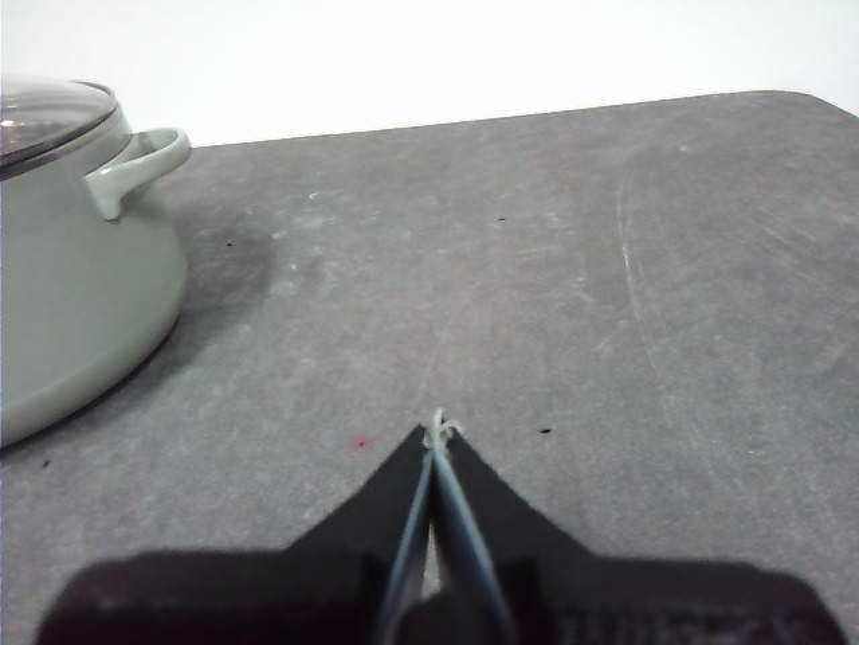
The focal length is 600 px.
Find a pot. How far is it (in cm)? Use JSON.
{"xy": [94, 261], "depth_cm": 29.9}
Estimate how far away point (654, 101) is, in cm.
71.9
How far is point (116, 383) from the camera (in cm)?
34.9
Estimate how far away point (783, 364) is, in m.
0.311
